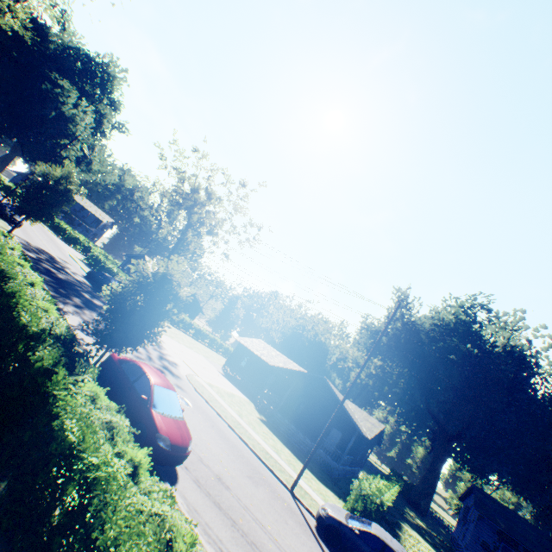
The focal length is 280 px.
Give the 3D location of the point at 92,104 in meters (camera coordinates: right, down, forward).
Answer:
(-27.77, -25.94, 41.81)

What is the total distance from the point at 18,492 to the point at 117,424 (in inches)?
64.0

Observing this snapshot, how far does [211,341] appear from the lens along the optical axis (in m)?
55.9

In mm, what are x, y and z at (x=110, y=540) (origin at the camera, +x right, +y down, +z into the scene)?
(-2070, 3313, 3459)

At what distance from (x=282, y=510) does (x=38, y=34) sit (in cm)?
5962

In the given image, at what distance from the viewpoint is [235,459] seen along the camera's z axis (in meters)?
13.0

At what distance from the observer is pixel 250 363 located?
125ft

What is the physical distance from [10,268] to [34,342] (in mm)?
5283

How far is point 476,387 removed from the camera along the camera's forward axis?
37750mm

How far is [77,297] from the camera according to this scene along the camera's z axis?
786 inches

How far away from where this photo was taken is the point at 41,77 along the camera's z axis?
34625 millimetres

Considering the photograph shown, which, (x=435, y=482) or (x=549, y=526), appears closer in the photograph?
(x=435, y=482)

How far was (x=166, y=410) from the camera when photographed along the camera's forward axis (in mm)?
9258

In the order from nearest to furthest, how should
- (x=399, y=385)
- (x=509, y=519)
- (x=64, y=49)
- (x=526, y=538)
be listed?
(x=526, y=538) → (x=509, y=519) → (x=64, y=49) → (x=399, y=385)

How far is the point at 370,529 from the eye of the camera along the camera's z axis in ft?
38.3

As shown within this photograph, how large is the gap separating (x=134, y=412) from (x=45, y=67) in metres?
46.4

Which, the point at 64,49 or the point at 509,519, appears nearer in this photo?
the point at 509,519

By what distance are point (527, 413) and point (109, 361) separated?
172ft

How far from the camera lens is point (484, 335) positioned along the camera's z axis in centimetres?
4203

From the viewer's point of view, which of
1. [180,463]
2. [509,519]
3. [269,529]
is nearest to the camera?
[180,463]

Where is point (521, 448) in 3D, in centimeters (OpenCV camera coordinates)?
(3273, 2307, 3681)

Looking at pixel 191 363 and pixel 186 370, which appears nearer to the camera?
pixel 186 370

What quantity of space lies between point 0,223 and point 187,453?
28768 millimetres
